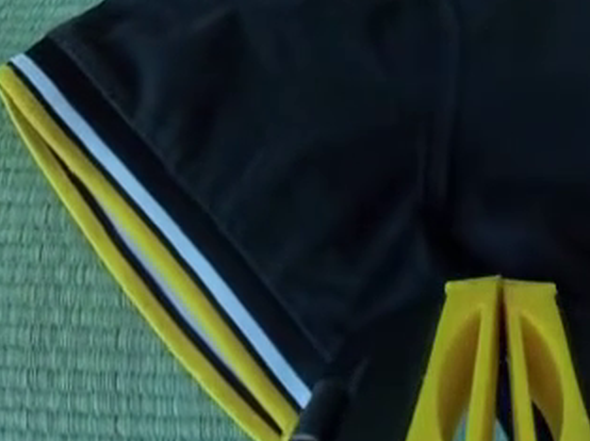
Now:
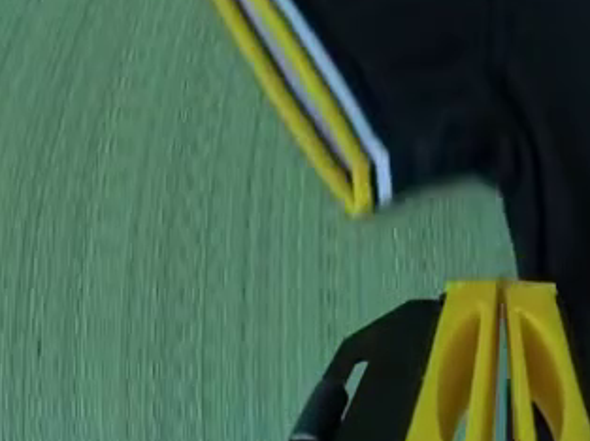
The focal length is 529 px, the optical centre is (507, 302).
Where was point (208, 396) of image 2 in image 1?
out of view
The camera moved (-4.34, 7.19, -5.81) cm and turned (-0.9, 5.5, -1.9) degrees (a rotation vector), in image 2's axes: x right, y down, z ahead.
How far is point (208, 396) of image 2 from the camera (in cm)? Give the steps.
Match in image 1: out of view, so can't triangulate
Depth ≈ 18.0 cm
